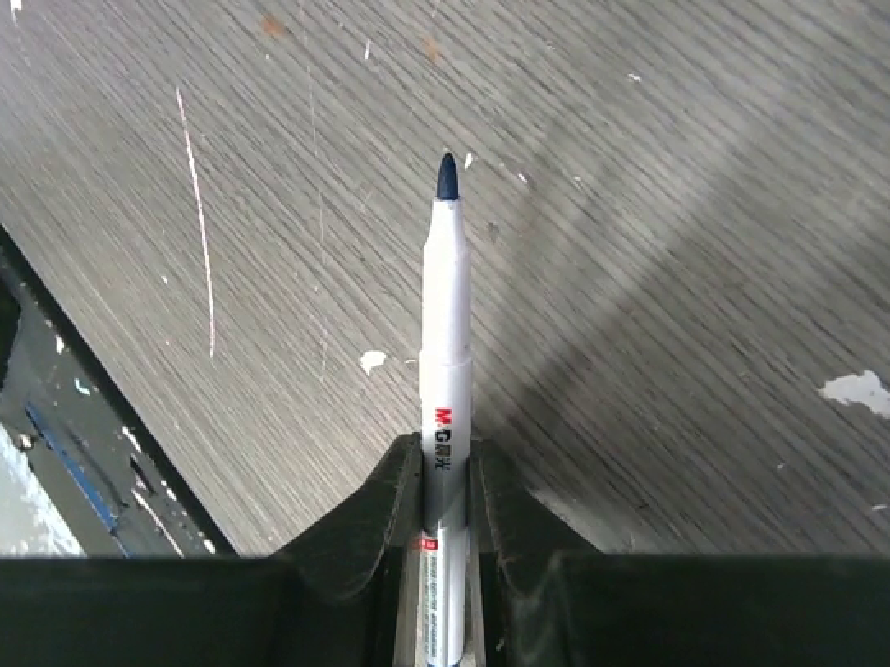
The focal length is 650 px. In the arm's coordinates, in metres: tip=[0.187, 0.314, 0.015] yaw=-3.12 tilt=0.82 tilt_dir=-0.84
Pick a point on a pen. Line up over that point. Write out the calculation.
Pen: at (444, 360)
Where the gripper would land: (462, 443)
Gap right in the picture ≈ 0.013 m, ignoring height (the point only appears left of the landing spot because of the viewpoint)
Gap up in the picture ≈ 0.028 m
Picture right, in the arm's axes = (cos(yaw), sin(yaw)) = (cos(-3.12), sin(-3.12)) = (-1.000, -0.022)
Picture up, in the arm's axes = (-sin(yaw), cos(yaw)) = (0.022, -1.000)
Move = gap right · picture right + gap up · picture up = 0.013 · (-1.000, -0.022) + 0.028 · (0.022, -1.000) = (-0.012, -0.028) m
Target = tip + move = (0.187, 0.314) + (-0.012, -0.028) = (0.175, 0.286) m
Distance to move = √((-0.012)² + (-0.028)²) = 0.030 m
Lined up already (within 0.02 m)? 0.030 ≥ 0.02, so no
